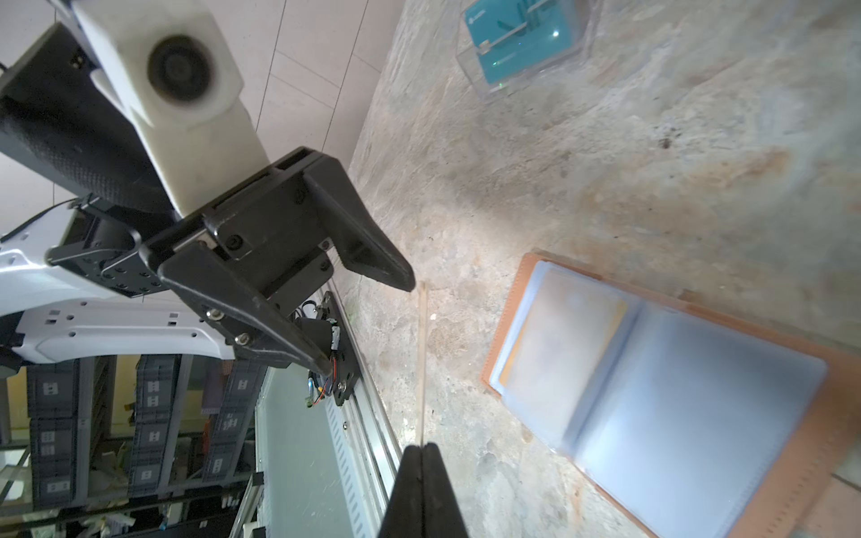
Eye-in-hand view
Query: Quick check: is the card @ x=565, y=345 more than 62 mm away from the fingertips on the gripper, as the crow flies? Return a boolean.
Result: true
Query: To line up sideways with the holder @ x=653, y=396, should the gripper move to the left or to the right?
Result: right
